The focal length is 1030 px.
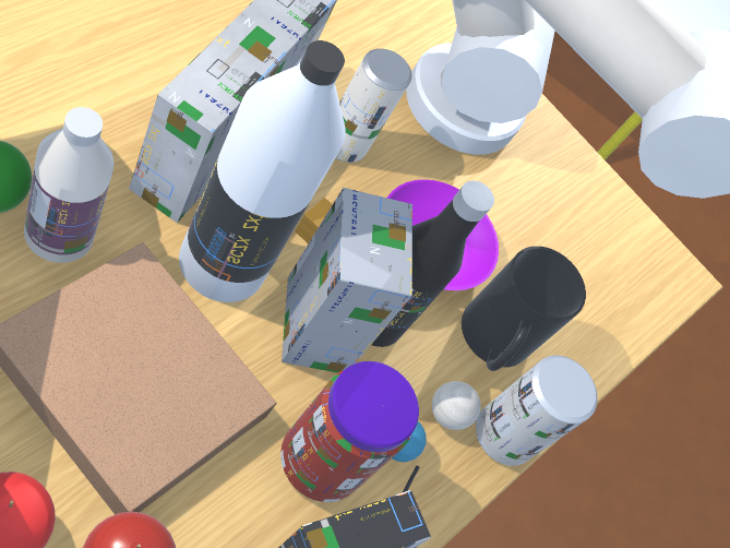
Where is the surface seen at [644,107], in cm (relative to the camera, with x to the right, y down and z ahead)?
(26.5, -15.8, 99.2)

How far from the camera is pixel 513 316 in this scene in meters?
1.00

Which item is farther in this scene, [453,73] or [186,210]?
[453,73]

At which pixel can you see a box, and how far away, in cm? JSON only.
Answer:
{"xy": [130, 378], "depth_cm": 88.0}

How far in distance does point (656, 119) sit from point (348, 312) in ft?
1.12

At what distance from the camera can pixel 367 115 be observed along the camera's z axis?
1059 millimetres

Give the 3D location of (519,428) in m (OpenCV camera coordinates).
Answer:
(0.142, 0.142, 0.956)

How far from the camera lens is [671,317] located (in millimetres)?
1193

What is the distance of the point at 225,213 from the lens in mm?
880

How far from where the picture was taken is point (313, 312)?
0.91 meters

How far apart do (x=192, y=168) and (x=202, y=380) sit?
195 mm

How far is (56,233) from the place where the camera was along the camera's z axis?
90.4 centimetres

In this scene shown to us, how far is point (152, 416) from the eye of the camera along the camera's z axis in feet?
2.85

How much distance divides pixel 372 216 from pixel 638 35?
30.7 cm

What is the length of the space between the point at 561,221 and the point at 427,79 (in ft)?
0.74

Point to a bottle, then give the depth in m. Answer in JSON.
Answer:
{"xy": [69, 188], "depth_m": 0.848}

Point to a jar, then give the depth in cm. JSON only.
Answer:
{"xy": [349, 431], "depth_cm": 81.3}

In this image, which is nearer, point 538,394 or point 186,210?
point 538,394

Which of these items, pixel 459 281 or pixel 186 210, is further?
pixel 459 281

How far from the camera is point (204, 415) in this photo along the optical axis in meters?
0.89
